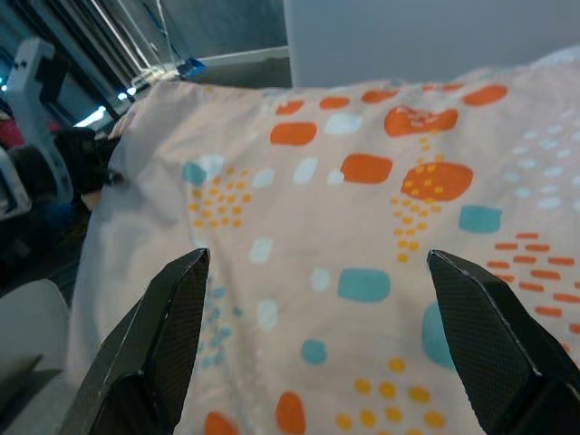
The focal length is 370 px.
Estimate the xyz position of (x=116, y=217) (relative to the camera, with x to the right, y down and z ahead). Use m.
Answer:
(-0.154, 0.003, 0.326)

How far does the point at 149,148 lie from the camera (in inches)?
14.35

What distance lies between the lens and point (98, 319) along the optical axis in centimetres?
26.5

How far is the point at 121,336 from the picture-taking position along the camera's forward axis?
7.4 centimetres

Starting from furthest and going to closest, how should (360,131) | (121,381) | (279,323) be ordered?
(360,131) > (279,323) > (121,381)

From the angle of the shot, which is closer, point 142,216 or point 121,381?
point 121,381

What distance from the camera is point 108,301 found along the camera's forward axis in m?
0.270

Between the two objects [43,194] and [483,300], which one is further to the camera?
[43,194]

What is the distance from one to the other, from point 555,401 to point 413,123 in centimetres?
25.0

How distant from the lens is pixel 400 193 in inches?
9.59

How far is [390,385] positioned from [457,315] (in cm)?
10.0

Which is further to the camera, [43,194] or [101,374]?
[43,194]

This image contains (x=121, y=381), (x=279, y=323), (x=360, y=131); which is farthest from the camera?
(x=360, y=131)

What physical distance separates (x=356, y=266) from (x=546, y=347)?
148 millimetres

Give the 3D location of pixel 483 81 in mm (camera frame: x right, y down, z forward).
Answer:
(166, -113, 312)

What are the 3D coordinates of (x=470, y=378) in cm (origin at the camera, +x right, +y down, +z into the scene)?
(4.3, 3.9, 8.6)

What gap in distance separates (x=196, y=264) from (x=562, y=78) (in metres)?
0.322

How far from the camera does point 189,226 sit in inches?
11.88

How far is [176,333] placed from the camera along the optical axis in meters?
0.079

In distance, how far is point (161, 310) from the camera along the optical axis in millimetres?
77

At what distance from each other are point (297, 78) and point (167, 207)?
23.9 centimetres

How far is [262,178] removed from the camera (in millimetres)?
299

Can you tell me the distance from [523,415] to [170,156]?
0.337 m
